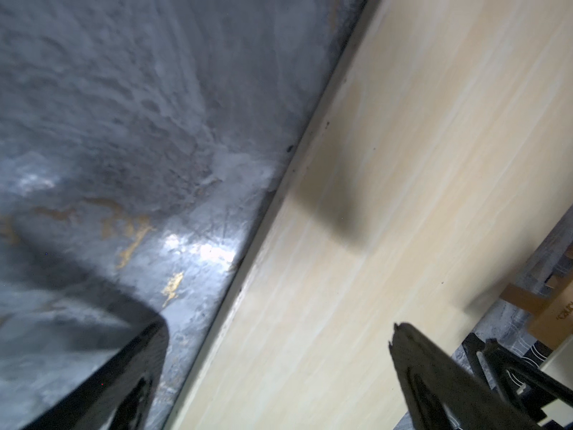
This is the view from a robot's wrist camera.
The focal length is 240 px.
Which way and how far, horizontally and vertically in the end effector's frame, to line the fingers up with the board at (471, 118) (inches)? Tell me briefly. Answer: Move 3.4 inches to the right and 2.8 inches up.
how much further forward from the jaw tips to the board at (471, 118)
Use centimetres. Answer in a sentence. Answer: Along the gripper's pointing direction, the board at (471, 118) lies ahead of the fingertips by 5.4 centimetres.
